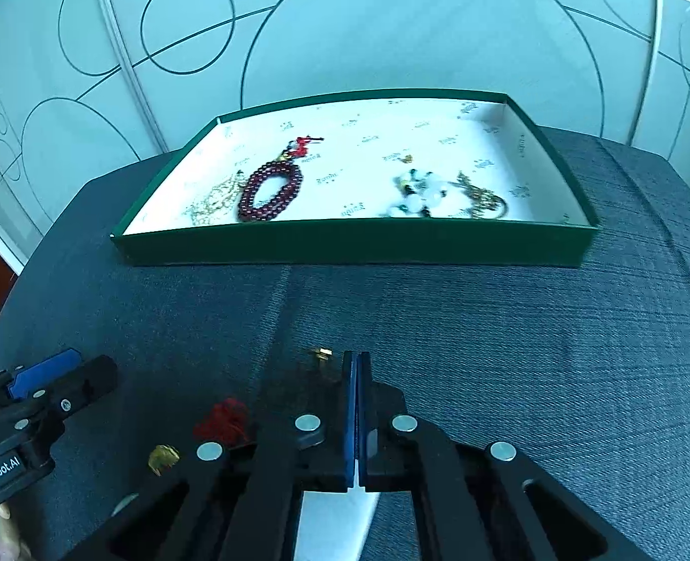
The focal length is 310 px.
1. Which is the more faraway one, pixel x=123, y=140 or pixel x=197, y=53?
I'd go with pixel x=123, y=140.
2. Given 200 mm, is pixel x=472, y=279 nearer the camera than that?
yes
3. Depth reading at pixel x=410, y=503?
It's about 105 mm away.
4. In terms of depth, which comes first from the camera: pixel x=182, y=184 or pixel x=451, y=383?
Pixel x=451, y=383, by the look of it.
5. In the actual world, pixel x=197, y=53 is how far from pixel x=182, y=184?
It's about 198 mm.
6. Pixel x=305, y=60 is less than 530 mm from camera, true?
yes
